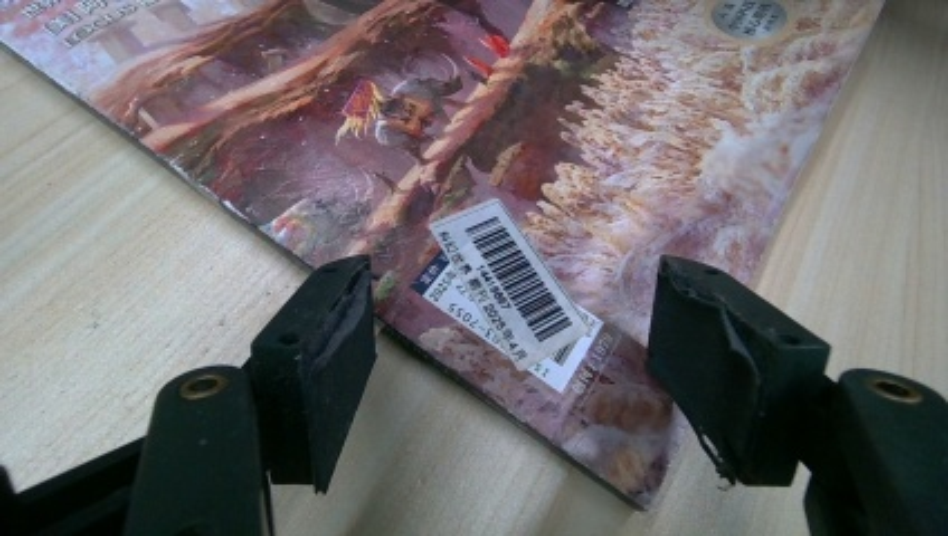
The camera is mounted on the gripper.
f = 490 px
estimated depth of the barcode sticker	111 mm
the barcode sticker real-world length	40 mm
